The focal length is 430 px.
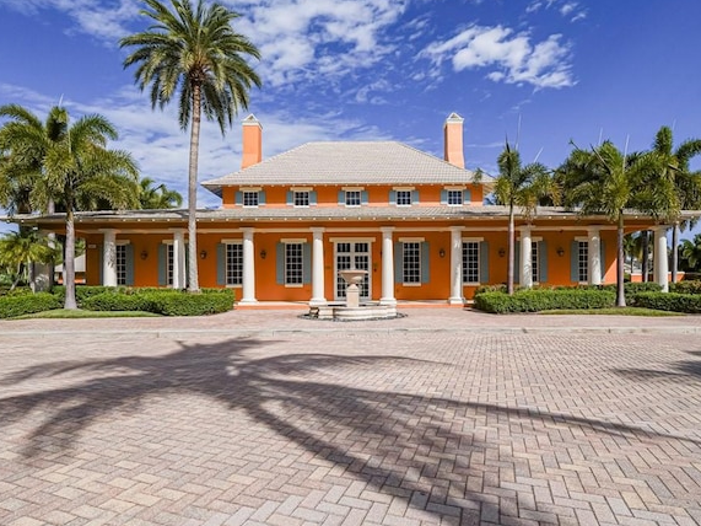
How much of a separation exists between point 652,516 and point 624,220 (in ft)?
66.0

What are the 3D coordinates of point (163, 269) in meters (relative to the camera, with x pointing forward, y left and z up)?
(22.24, 9.63, -0.36)

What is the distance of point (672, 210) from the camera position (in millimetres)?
16801

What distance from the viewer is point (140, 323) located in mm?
14938

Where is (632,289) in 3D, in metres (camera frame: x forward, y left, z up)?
(19.32, -12.93, -1.21)

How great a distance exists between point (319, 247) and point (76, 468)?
16764mm

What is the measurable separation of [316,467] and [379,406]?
191 centimetres

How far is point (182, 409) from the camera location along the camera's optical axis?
5582 millimetres

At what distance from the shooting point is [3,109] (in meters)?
19.0

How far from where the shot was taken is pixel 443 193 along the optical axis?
2335 centimetres

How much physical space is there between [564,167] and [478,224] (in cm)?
1602

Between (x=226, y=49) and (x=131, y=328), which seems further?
(x=226, y=49)

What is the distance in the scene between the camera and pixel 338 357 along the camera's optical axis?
9.13 meters

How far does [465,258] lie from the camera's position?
72.5 ft

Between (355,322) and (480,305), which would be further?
(480,305)

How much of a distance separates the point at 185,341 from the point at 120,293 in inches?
376

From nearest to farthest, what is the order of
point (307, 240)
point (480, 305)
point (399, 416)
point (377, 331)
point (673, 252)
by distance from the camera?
point (399, 416)
point (377, 331)
point (480, 305)
point (307, 240)
point (673, 252)

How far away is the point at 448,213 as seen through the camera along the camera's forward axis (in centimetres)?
2041

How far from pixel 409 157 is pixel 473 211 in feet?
23.6

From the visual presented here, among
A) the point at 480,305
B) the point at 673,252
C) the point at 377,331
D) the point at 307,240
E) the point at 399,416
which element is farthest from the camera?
the point at 673,252

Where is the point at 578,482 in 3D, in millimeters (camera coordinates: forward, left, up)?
(3500, -1906, -1829)

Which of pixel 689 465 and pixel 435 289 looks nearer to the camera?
pixel 689 465

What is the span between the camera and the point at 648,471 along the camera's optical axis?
3.67 meters
